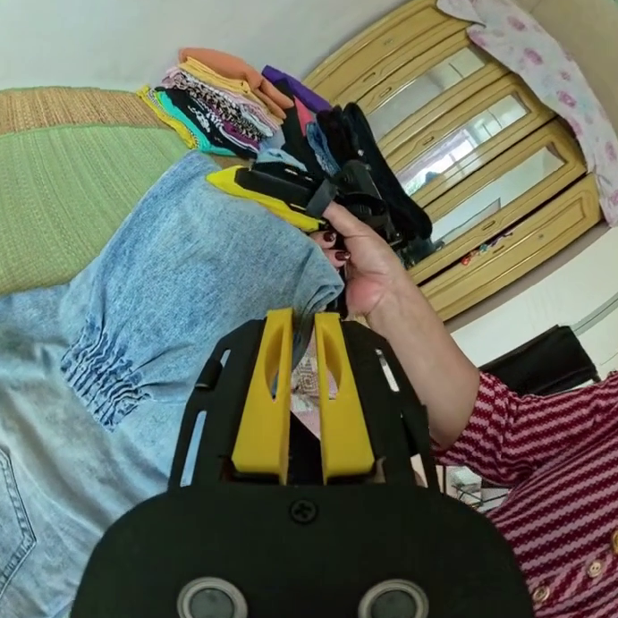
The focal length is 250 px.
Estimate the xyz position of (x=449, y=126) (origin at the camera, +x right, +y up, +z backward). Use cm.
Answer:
(80.4, 105.3, -109.5)

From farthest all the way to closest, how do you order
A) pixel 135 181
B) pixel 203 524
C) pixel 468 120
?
1. pixel 468 120
2. pixel 135 181
3. pixel 203 524

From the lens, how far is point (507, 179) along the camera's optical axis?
43.92 inches

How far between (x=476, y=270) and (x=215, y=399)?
1722 millimetres

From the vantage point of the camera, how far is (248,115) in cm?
59.9

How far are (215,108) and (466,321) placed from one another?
1.77m

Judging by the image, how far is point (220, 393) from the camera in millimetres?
78

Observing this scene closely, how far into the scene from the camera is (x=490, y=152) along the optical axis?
1.09m

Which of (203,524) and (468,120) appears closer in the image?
(203,524)

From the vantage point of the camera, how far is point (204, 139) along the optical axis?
606mm

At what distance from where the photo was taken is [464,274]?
4.620ft

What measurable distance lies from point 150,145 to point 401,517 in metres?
0.77

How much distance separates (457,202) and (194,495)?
66.81 inches

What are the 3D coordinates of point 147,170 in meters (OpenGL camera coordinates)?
(-0.356, 0.313, -0.442)

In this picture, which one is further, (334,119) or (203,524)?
(334,119)

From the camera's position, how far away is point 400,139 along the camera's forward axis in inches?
47.62

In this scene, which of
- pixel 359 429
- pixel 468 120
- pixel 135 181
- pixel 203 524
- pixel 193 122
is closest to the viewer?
pixel 203 524

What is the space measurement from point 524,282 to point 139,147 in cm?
208.7

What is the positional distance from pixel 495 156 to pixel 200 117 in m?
1.55

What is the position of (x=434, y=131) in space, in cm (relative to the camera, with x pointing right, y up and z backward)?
(71.6, 101.9, -113.7)

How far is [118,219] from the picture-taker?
337 millimetres

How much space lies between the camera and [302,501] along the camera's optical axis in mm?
46

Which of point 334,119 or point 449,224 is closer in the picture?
point 334,119
